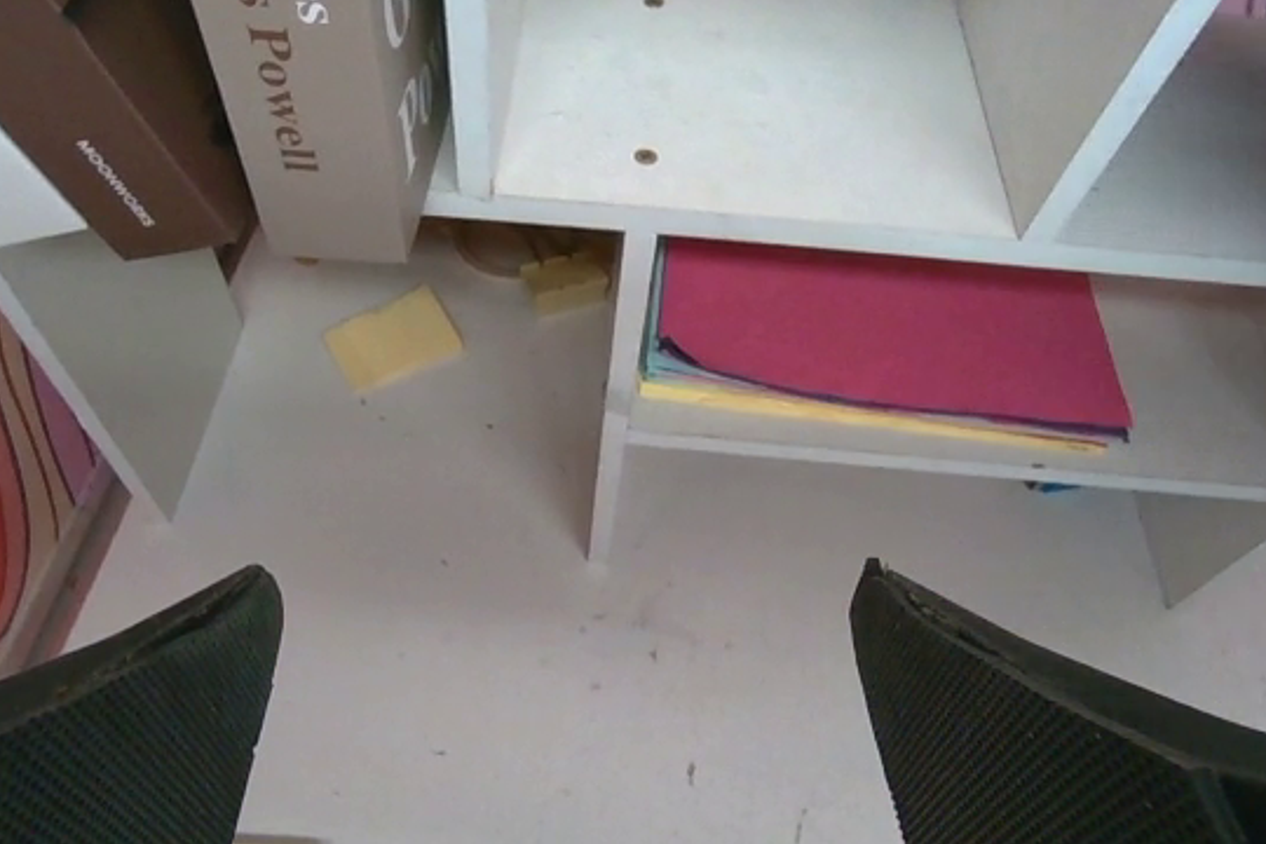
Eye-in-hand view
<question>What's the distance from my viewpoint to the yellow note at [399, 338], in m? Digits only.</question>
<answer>0.582</answer>
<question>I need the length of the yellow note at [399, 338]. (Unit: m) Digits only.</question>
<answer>0.074</answer>
